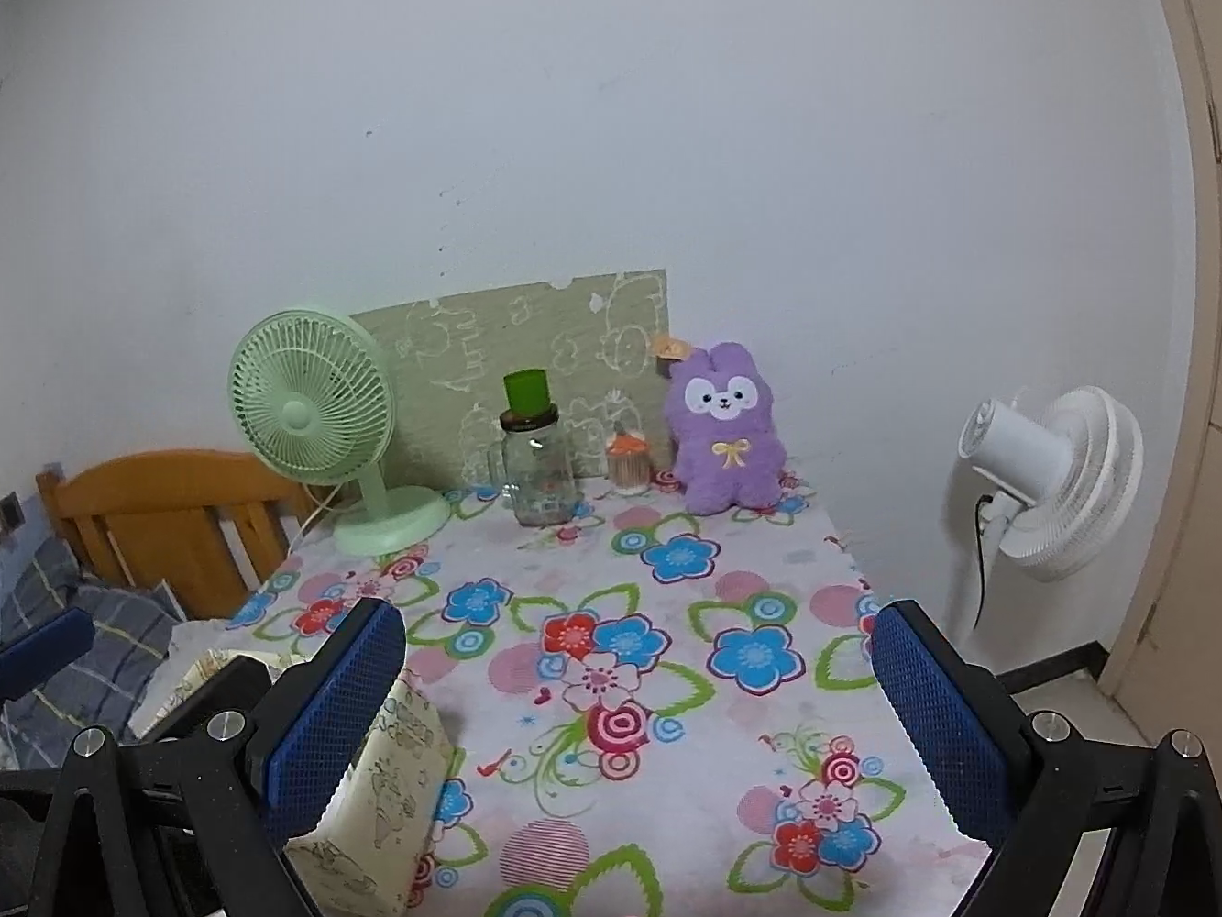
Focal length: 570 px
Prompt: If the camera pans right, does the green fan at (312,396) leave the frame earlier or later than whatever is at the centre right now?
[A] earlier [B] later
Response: A

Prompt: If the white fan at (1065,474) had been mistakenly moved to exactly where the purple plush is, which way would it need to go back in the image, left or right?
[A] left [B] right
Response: B

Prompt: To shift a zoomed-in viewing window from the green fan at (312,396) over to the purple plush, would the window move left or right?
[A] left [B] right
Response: B

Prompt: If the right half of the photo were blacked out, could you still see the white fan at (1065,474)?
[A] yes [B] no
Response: B

